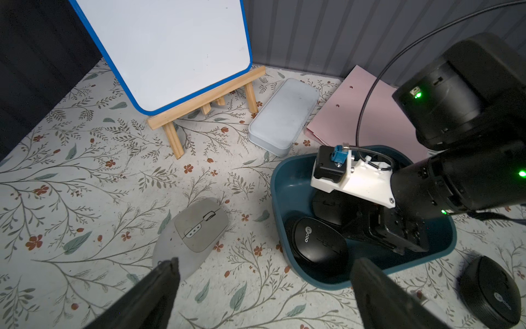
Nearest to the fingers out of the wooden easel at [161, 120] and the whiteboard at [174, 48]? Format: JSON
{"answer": "wooden easel"}
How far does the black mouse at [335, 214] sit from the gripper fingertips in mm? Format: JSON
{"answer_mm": 233}
